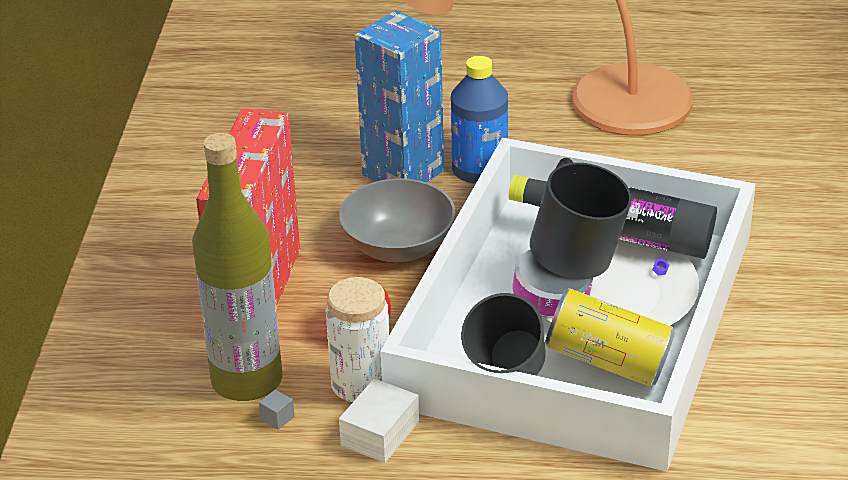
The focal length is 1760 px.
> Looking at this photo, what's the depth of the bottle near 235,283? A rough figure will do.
1.7 m
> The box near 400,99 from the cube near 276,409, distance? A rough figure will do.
0.4 m
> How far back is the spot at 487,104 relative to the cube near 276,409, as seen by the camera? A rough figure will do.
0.3 m
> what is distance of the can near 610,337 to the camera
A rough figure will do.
1.8 m
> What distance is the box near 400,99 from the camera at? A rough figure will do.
2.0 m
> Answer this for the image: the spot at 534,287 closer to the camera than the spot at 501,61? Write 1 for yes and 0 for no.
1
